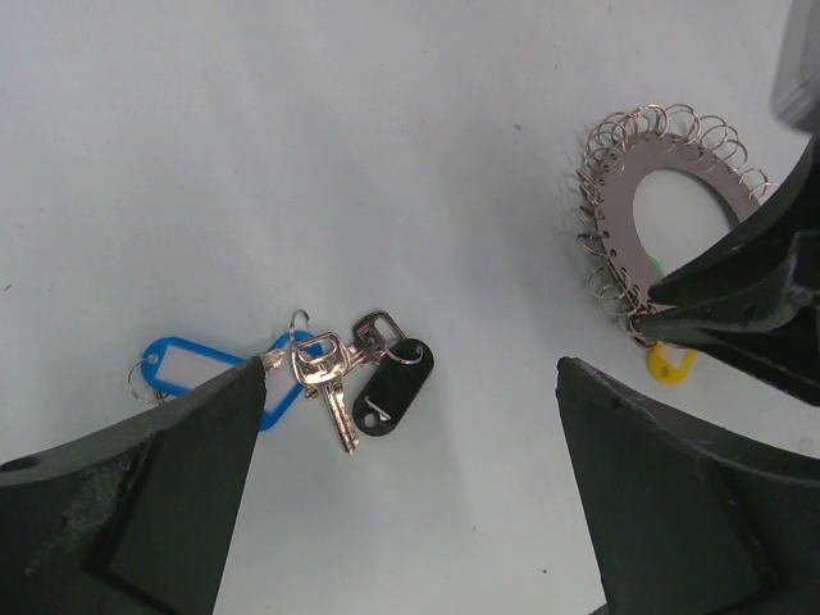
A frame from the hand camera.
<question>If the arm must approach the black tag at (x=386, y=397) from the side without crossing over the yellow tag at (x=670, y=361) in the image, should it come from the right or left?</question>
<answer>left</answer>
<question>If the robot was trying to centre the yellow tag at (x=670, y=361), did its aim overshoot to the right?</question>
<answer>no</answer>
